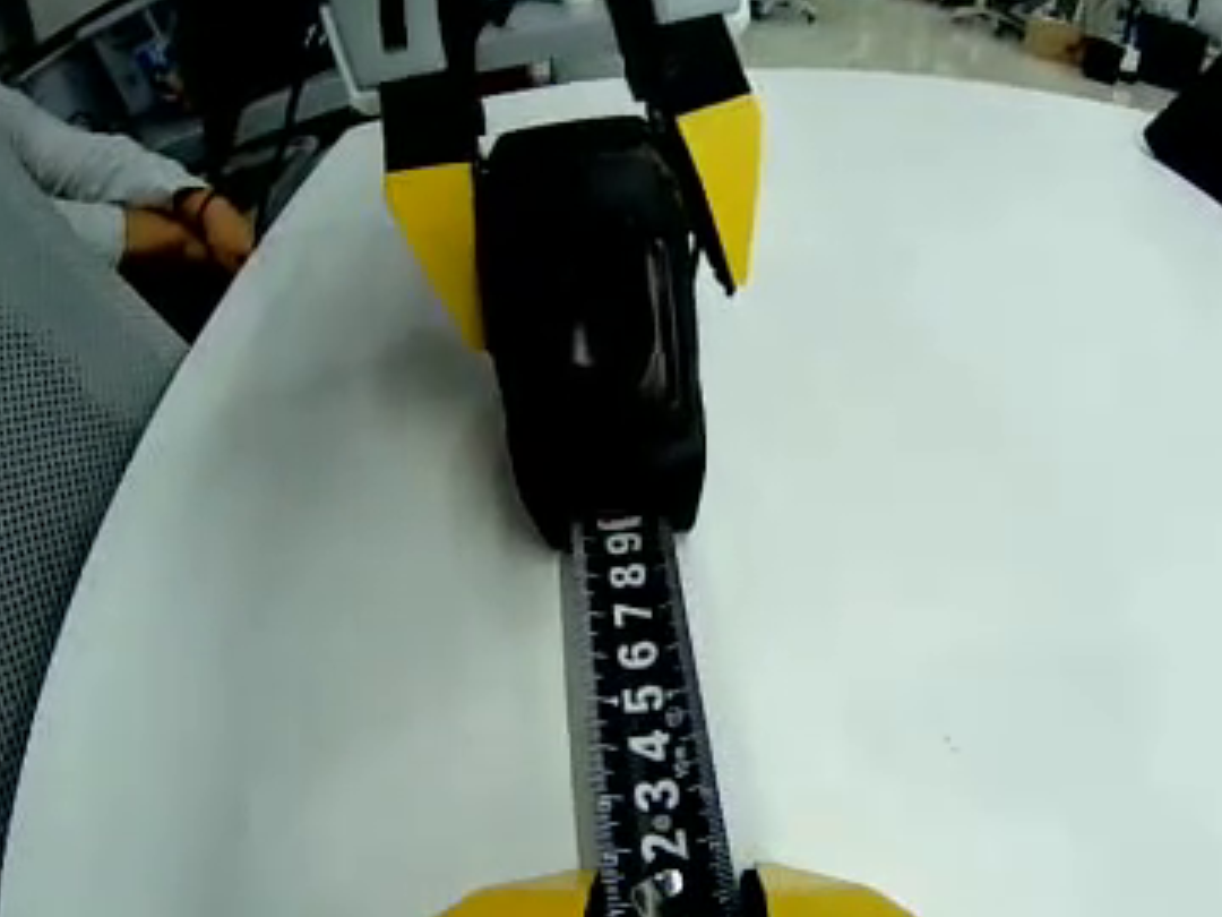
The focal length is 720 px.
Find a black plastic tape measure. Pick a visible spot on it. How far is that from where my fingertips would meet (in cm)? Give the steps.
Where the fingertips would meet: pixel (676, 864), depth ≈ 12.5 cm
Black plastic tape measure: pixel (667, 871), depth ≈ 11.8 cm
Ahead = object depth - fingertip depth = 11.8 - 12.5 = -0.7 cm
Right of the fingertips ≈ -0.2 cm
Down from the fingertips ≈ -0.2 cm
Total distance = √(ahead² + right² + down²) = √((-0.7)² + (-0.2)² + (-0.2)²) = 0.8 cm
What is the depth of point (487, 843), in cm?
13.1
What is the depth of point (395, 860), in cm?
12.8
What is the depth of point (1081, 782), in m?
0.128
